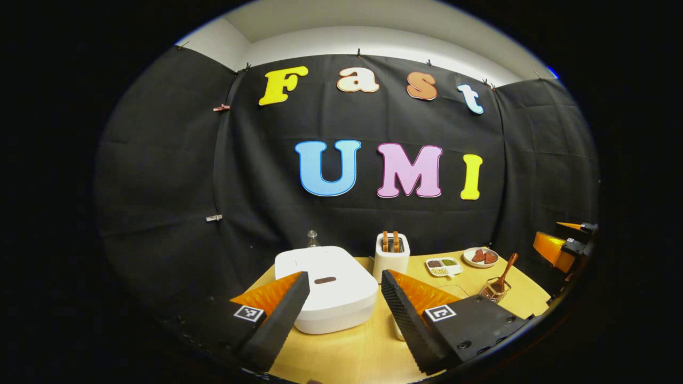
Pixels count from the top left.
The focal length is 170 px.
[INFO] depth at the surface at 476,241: 31 in
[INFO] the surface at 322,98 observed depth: 31 in
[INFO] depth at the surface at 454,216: 31 in
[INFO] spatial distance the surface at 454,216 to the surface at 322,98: 41 in
